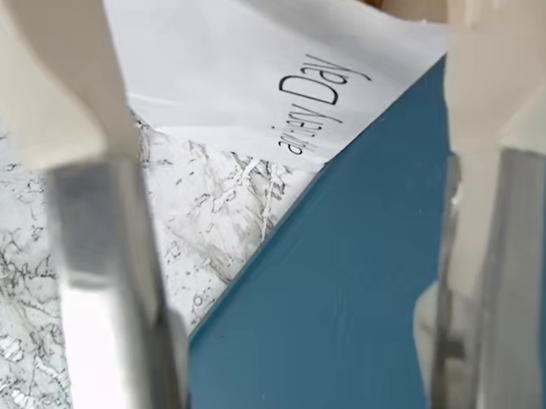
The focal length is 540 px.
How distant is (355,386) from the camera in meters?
0.353

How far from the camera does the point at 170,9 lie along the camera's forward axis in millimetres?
138

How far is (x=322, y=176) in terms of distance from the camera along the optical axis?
355mm

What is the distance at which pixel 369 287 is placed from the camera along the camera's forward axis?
1.165ft

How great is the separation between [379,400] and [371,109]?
8.97 inches

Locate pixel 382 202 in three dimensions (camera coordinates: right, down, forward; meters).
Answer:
(0.073, -0.003, 0.358)

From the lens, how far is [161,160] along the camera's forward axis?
1.188 ft

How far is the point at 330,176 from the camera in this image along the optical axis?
358 millimetres

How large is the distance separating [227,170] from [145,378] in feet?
1.001

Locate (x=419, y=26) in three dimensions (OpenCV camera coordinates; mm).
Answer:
(30, -34, 105)

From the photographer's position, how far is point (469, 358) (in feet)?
0.218

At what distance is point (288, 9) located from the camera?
11.8 centimetres

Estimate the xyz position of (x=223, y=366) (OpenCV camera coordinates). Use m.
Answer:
(-0.027, 0.086, 0.354)

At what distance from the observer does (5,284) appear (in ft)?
1.178
